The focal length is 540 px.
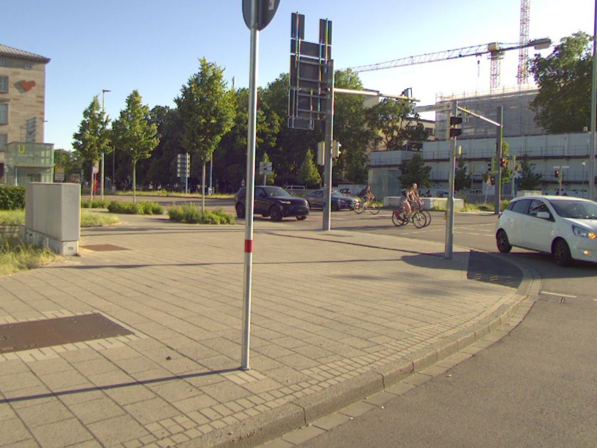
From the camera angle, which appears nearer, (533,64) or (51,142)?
(51,142)

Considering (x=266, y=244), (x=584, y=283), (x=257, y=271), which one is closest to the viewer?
(x=257, y=271)

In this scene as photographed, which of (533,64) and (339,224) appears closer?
(339,224)

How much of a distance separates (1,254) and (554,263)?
11.1m

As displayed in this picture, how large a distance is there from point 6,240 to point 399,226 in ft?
50.9

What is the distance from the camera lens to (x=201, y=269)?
8.90m

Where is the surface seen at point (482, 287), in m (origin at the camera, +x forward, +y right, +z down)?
(9.10, 2.80, 0.93)

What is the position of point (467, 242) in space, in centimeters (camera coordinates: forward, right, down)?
(1667, 477, 48)

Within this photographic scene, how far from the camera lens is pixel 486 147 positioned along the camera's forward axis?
7611cm

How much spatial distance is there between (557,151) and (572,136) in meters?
2.21

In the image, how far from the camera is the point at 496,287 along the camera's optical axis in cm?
924

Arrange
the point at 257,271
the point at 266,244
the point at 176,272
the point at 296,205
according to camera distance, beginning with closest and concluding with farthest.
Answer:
the point at 176,272 < the point at 257,271 < the point at 266,244 < the point at 296,205

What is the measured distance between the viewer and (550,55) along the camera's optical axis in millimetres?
78908

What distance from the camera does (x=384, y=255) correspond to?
502 inches

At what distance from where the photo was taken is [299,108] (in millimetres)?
20212

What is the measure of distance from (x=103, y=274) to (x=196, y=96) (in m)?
14.5

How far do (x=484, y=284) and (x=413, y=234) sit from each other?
380 inches

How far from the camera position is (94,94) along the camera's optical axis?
32.3 metres

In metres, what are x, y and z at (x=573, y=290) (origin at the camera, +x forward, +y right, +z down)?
(9.47, 4.26, 0.98)

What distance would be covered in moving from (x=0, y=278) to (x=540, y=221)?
38.5ft

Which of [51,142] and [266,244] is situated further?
[51,142]

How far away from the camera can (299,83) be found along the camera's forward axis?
792 inches

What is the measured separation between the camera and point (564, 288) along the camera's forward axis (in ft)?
31.3
